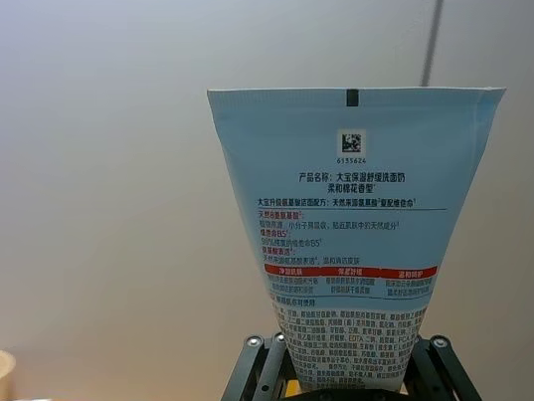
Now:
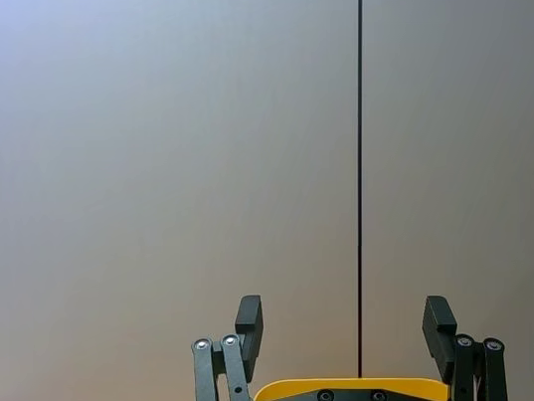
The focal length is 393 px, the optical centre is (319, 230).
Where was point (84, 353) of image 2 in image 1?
[112, 313]
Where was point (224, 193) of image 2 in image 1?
hidden
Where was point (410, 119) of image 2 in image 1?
hidden
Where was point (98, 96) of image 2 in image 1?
[170, 70]
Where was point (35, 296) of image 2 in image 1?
[77, 249]
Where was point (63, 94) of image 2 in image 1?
[138, 63]
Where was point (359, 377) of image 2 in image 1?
hidden
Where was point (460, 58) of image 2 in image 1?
[527, 90]
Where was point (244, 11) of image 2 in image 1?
[322, 11]
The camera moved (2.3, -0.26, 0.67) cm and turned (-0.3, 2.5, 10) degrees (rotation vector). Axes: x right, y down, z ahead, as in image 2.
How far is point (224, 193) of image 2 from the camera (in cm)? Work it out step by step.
In image 1: hidden, so can't triangulate
Depth by eye: about 40.9 cm
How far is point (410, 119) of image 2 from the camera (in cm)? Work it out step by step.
In image 1: hidden, so can't triangulate
Depth by eye: about 41.1 cm
